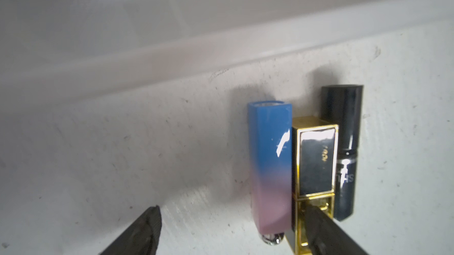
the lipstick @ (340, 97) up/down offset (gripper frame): up by 2 in
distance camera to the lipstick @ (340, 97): 4 in
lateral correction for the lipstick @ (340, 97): right
